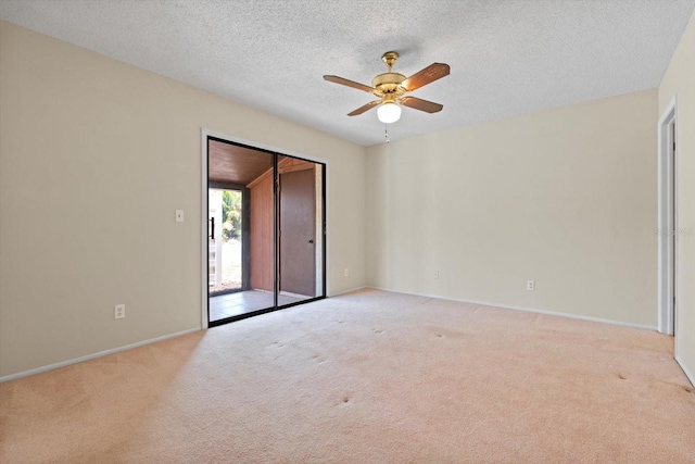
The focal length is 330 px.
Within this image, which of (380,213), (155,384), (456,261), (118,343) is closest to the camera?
(155,384)

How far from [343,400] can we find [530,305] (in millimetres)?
3112

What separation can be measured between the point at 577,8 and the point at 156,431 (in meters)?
3.54

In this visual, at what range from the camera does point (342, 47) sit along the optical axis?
2588mm

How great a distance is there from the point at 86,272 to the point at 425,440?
9.09ft

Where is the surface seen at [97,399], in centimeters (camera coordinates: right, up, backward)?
(-155, -104, -206)

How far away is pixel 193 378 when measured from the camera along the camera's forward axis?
2.34m

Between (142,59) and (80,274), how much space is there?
6.05 feet

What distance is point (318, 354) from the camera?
2768mm

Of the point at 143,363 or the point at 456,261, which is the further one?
the point at 456,261

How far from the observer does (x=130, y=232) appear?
2.92 meters

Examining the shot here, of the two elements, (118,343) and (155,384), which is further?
(118,343)

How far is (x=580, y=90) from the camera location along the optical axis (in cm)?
341

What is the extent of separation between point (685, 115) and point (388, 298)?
3601 millimetres

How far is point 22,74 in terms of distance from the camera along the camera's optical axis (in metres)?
2.36

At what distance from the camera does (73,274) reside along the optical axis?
8.51 feet

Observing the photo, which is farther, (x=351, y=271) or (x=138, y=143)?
(x=351, y=271)

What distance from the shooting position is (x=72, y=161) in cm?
259

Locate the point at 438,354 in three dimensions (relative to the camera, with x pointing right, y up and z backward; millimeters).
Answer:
(756, -1023, -2768)

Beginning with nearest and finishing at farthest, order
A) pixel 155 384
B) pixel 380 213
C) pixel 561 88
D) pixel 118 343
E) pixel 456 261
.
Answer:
pixel 155 384
pixel 118 343
pixel 561 88
pixel 456 261
pixel 380 213

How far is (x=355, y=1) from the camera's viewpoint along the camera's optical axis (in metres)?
2.08

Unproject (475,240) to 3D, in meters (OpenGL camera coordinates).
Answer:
(1.76, -0.12, -4.58)

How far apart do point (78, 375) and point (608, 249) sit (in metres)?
5.00
